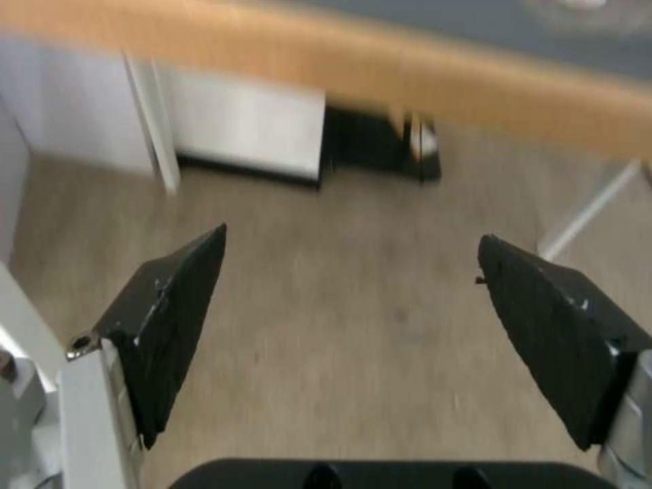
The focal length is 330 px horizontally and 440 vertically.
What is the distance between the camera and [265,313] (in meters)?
0.79

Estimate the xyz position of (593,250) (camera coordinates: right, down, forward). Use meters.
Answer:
(0.831, 0.015, 1.013)

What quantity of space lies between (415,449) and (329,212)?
0.52m

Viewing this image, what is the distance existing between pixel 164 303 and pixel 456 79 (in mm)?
138

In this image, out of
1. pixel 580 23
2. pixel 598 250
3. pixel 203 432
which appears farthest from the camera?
pixel 598 250

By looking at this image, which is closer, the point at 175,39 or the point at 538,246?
the point at 175,39

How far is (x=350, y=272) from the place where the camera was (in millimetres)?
875

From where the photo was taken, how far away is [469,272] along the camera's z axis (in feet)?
3.07

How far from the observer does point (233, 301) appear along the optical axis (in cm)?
79.9

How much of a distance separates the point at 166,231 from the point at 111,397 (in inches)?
35.42

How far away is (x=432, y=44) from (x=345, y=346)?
673 mm

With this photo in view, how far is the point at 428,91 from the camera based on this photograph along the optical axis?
15.4 cm

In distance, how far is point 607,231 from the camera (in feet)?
3.45

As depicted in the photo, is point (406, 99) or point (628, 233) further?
point (628, 233)

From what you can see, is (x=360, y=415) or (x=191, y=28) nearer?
(x=191, y=28)

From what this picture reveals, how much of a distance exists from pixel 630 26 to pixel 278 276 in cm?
73.9

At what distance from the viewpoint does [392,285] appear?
0.87 metres

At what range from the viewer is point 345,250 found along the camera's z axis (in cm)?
90.7

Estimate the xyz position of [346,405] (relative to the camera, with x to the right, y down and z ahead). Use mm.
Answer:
(45, 263, 713)

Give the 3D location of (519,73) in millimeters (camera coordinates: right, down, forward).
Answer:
(88, -58, 149)

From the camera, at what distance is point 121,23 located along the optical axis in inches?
6.02

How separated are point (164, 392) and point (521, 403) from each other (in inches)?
34.87

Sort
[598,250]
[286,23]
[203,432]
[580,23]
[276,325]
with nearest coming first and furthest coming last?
[286,23] → [580,23] → [203,432] → [276,325] → [598,250]
